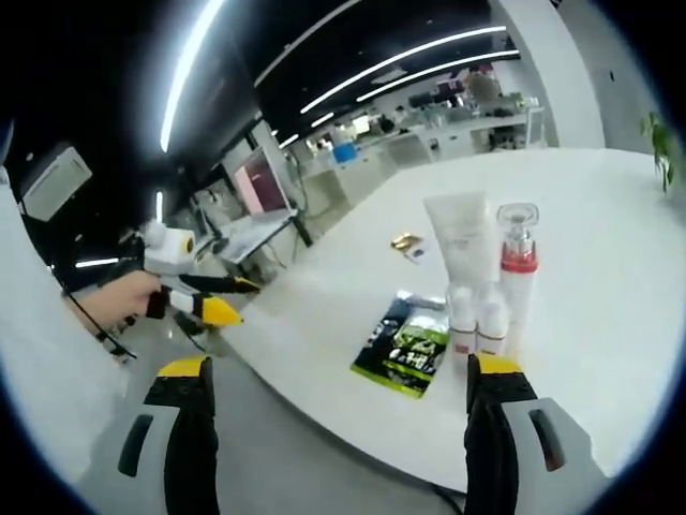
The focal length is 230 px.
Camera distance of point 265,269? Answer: 180.5 centimeters.
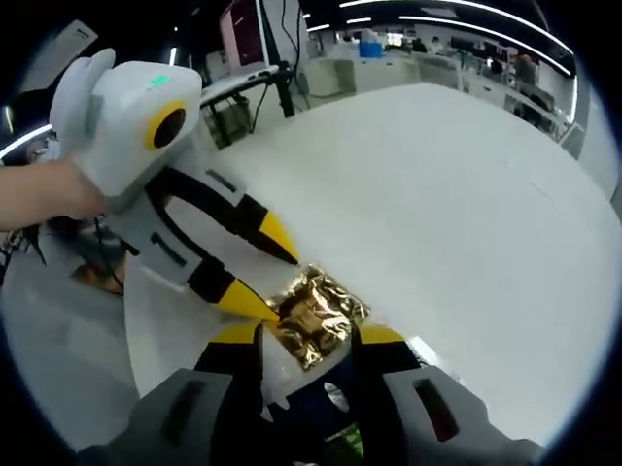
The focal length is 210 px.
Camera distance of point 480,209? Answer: 16.8 centimeters.
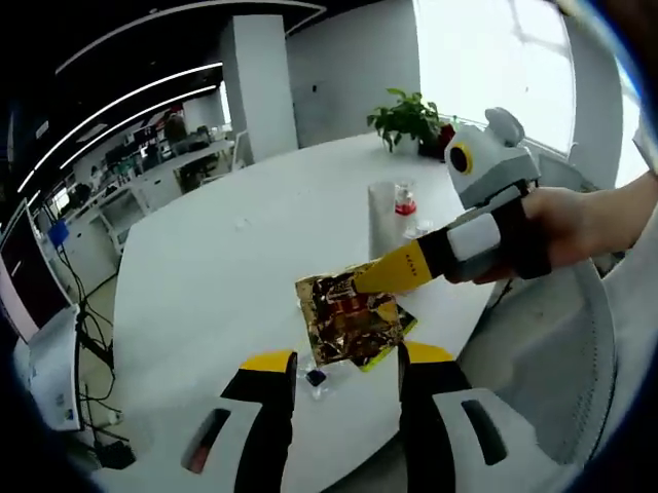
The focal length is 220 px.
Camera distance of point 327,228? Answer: 52.6 centimeters.
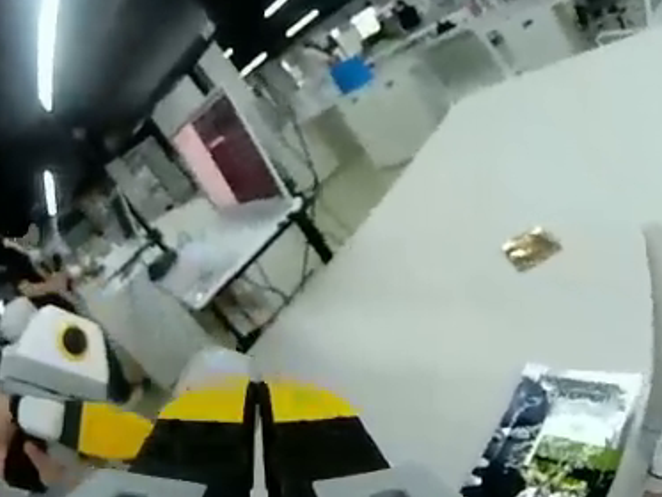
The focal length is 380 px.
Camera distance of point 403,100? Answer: 248.7 centimeters.
